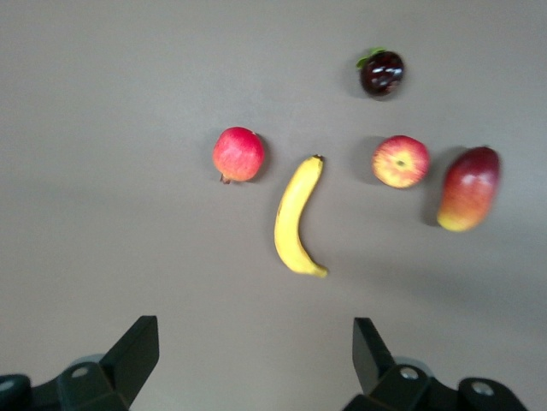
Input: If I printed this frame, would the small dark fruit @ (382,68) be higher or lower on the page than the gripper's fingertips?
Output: higher
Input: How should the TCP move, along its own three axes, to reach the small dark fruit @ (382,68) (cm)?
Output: 15.2 cm to the right, 22.5 cm up, 29.8 cm forward
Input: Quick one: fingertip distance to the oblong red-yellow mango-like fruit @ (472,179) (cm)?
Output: 39.4 cm
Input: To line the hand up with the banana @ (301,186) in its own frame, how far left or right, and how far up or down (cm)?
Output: 4.7 cm to the right, 6.7 cm up
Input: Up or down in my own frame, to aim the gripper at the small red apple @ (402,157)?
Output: up
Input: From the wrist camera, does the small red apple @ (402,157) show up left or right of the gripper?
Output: right
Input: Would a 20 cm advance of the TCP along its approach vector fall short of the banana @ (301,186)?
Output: yes
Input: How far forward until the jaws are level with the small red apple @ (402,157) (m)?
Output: 0.284 m
